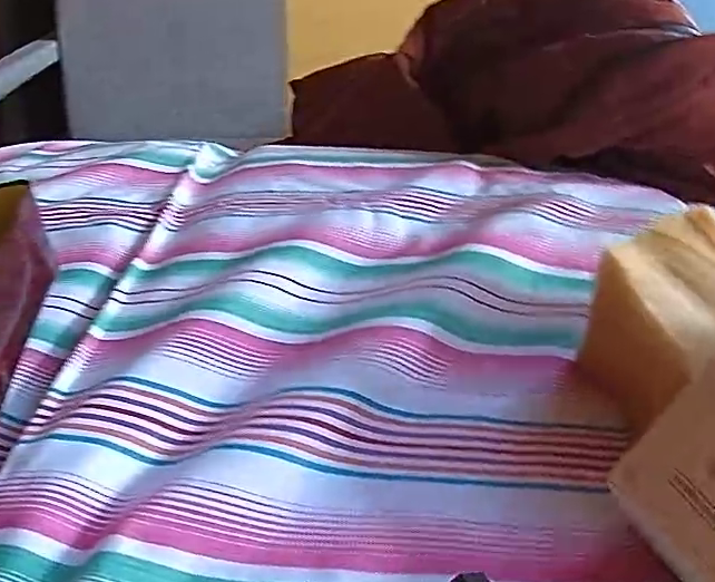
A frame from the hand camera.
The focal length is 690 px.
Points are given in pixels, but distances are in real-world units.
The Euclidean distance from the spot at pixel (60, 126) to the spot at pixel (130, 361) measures 0.945 m.
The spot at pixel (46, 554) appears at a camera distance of 0.184 m.
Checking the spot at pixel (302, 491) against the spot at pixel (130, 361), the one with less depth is the spot at pixel (302, 491).
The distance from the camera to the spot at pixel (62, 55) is 0.984 m.
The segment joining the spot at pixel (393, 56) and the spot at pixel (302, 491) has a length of 0.368 m.
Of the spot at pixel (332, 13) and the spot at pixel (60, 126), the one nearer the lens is the spot at pixel (332, 13).
